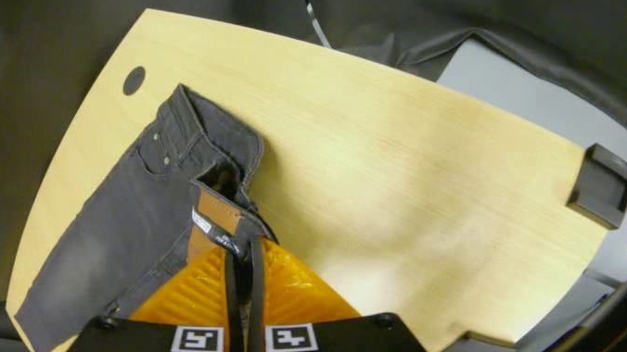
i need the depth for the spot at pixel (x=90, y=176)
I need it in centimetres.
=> Estimated at 32.7 cm.
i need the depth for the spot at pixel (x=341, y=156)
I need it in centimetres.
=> Estimated at 23.0 cm.
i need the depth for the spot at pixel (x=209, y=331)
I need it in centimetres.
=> Estimated at 7.2 cm.
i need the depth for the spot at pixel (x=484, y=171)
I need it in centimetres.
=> Estimated at 19.1 cm.
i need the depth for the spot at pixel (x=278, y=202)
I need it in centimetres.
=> Estimated at 24.0 cm.
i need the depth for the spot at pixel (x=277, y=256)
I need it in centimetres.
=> Estimated at 13.2 cm.
